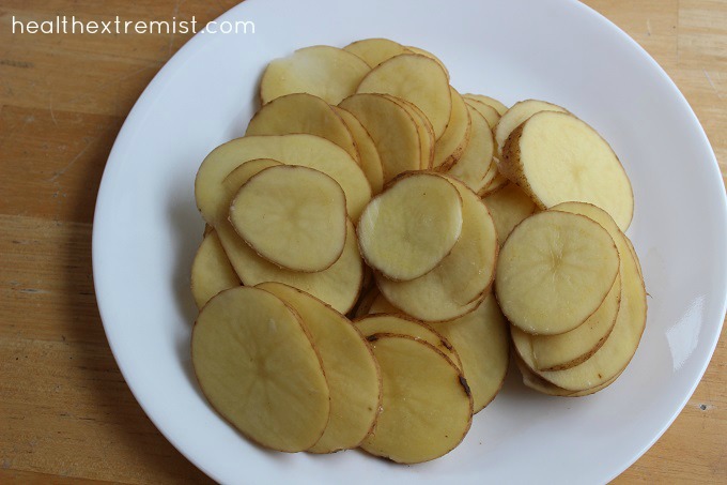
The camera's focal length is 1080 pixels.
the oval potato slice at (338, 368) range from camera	43 centimeters
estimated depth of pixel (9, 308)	51 centimeters
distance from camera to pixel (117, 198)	49 centimeters
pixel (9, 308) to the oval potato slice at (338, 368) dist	18 centimeters
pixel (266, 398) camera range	44 centimeters
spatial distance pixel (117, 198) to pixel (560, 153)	20 centimeters
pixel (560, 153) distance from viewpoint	49 centimeters
